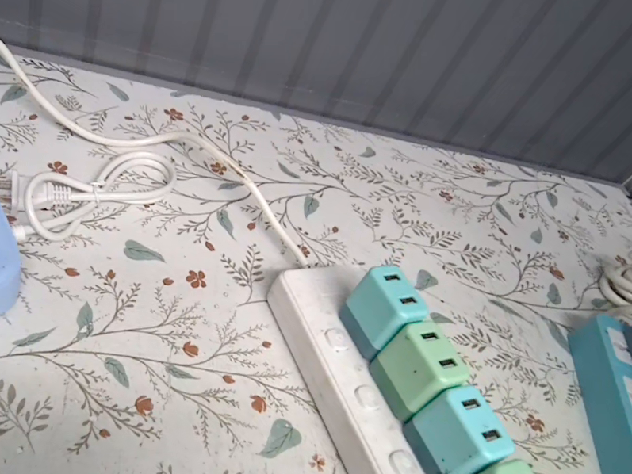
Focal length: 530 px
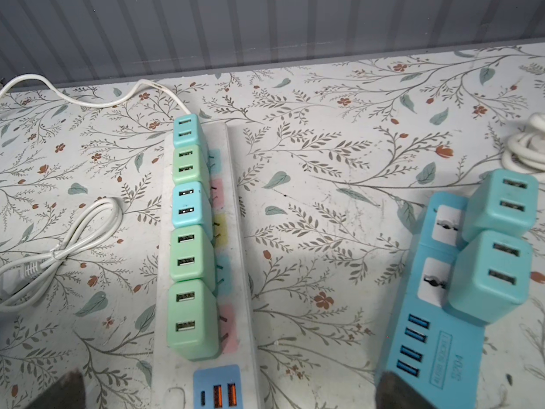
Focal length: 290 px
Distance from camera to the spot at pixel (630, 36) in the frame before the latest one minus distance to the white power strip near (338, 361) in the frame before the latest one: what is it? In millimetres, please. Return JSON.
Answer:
{"result_mm": 357}
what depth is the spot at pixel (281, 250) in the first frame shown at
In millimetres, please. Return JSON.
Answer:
{"result_mm": 457}
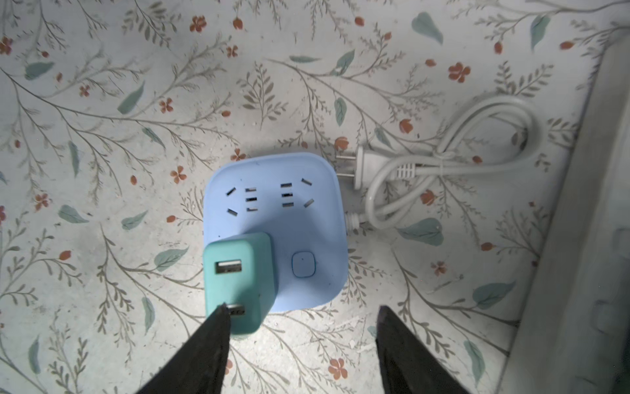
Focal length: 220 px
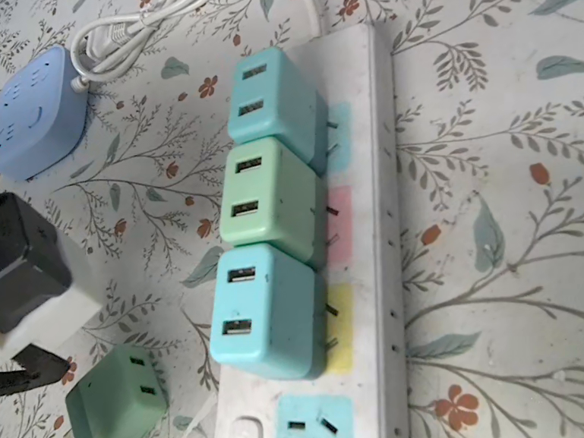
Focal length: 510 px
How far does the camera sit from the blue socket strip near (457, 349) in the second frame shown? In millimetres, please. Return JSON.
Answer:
{"result_mm": 203}
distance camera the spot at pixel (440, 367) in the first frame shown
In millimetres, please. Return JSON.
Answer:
{"result_mm": 331}
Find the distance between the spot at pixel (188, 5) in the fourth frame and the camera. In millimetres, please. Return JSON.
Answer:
{"result_mm": 384}
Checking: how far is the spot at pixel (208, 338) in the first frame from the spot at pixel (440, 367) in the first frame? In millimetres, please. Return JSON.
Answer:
{"result_mm": 145}
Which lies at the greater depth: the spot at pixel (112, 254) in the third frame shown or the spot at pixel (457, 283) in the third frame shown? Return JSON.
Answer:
{"result": "spot at pixel (112, 254) in the third frame shown"}
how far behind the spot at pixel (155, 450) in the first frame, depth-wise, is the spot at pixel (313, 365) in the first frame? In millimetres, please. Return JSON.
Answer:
{"result_mm": 73}
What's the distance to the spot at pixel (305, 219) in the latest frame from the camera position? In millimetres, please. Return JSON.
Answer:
{"result_mm": 211}
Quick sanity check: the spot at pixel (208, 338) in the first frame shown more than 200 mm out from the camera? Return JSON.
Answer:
{"result": true}
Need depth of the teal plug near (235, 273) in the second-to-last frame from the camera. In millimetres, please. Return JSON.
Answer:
{"result_mm": 102}
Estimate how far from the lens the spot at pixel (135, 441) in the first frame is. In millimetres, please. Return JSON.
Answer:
{"result_mm": 287}
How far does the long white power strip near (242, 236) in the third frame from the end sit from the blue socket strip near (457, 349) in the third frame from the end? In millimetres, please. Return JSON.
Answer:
{"result_mm": 172}
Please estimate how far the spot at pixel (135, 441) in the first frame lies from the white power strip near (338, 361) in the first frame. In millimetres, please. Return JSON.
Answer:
{"result_mm": 141}
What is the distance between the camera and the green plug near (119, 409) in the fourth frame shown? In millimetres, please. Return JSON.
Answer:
{"result_mm": 265}
